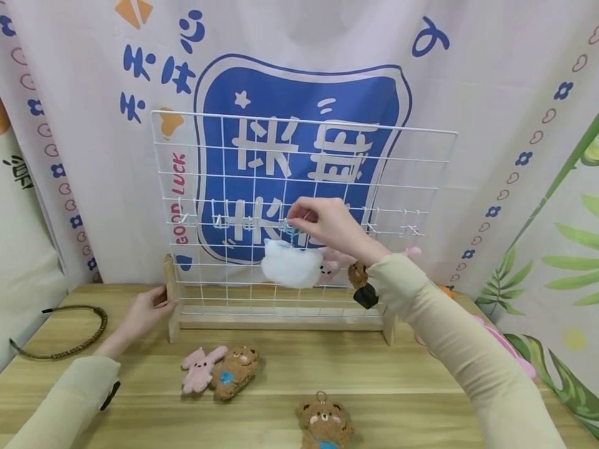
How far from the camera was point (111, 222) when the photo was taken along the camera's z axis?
2.070ft

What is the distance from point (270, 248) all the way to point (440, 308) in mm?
261

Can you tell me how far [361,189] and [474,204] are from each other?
0.27m

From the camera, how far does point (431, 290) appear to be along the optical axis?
362mm

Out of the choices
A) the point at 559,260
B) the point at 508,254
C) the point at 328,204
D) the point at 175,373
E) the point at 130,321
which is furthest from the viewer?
the point at 508,254

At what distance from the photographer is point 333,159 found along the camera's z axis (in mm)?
565

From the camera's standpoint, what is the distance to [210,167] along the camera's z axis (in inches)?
22.93

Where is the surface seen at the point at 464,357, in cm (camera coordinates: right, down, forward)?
(17.3, 15.5, 32.6)

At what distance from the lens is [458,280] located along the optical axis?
829mm

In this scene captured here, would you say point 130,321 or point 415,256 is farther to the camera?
point 415,256

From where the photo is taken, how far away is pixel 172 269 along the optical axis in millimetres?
544

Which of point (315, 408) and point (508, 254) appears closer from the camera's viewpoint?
point (315, 408)

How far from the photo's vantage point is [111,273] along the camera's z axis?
70.4cm

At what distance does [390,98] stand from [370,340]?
1.750ft

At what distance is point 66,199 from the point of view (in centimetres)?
62.3

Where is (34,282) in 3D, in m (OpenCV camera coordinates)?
(-0.532, 0.130, 0.573)

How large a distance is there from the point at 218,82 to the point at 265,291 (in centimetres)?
44.5

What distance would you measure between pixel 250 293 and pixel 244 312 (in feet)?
0.19

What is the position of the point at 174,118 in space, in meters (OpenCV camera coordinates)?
(-0.217, -0.204, 0.510)

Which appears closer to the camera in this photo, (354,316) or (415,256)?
(415,256)

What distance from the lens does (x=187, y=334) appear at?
0.61 m

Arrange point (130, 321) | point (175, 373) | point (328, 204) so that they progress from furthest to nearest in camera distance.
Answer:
point (175, 373) > point (130, 321) > point (328, 204)

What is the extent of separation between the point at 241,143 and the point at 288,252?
0.835ft
